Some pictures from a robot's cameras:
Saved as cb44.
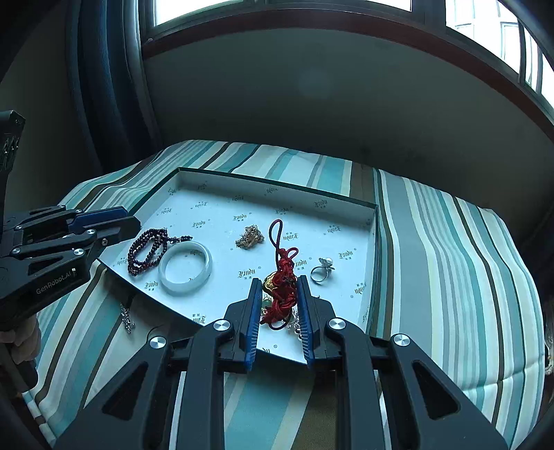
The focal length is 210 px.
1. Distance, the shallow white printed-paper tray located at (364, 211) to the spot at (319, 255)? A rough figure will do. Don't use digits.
Nine centimetres.
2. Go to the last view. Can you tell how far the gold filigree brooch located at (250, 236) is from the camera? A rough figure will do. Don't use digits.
Twenty-six centimetres.
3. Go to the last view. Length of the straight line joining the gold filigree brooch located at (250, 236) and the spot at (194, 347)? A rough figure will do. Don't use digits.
Twenty centimetres.
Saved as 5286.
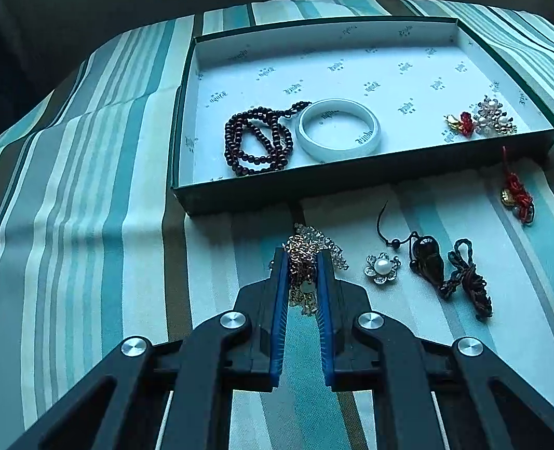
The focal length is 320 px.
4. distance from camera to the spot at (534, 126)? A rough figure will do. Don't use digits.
Twenty-three centimetres.
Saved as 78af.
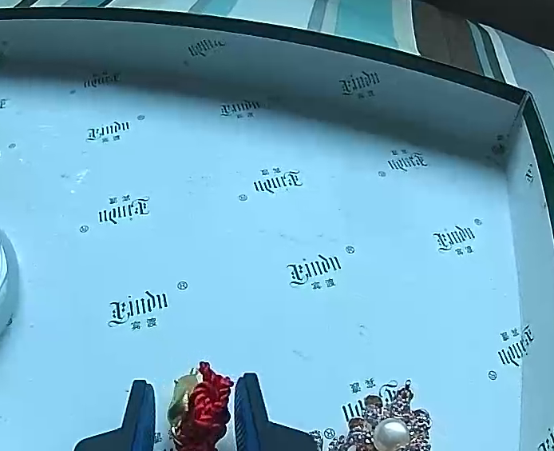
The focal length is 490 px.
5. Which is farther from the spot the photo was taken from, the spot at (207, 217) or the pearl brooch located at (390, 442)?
The spot at (207, 217).
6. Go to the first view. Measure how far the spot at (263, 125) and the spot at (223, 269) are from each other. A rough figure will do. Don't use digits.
Sixty centimetres.
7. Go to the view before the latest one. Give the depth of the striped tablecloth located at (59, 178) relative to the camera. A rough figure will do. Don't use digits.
Twenty-six centimetres.
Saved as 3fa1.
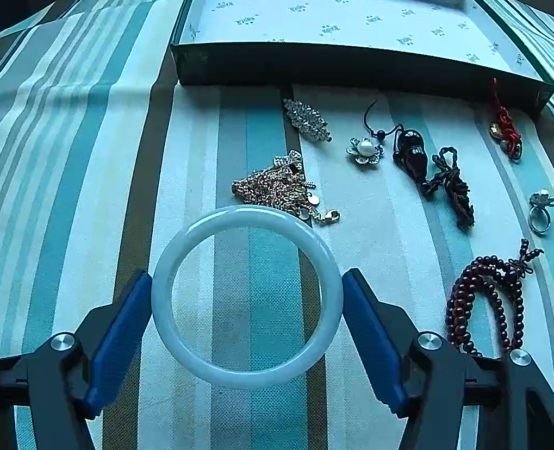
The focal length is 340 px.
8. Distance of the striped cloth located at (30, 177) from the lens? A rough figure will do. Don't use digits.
Eighteen centimetres.
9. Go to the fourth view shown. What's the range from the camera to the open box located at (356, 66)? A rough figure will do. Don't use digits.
Twenty-one centimetres.
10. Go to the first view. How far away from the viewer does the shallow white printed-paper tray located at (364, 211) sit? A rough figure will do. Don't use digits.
Twenty-seven centimetres.
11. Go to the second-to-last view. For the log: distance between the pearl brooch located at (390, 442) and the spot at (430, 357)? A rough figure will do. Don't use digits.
Four centimetres.
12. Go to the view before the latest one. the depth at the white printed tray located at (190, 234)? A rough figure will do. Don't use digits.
Seventeen centimetres.
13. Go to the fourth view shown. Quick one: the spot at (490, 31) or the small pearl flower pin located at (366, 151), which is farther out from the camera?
The spot at (490, 31).
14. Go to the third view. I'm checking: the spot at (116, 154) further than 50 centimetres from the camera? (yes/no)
No.
